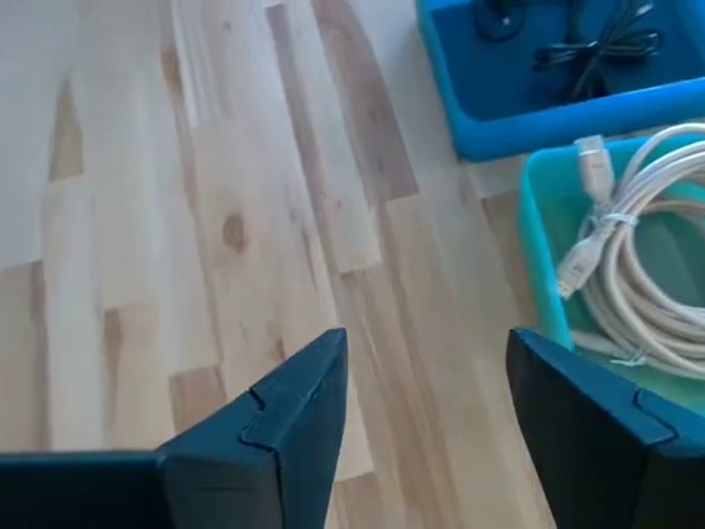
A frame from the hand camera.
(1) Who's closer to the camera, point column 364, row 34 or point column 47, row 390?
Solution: Point column 47, row 390
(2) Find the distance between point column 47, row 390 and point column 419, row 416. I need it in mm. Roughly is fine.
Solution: Around 281 millimeters
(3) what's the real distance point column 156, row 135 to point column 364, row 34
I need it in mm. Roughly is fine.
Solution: Around 212 millimeters
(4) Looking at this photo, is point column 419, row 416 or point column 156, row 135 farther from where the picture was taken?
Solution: Point column 156, row 135
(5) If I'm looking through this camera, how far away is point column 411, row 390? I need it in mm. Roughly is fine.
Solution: Around 345 millimeters
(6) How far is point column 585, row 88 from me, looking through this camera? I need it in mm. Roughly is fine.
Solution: Around 388 millimeters
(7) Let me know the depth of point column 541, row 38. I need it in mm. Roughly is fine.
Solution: Around 422 millimeters
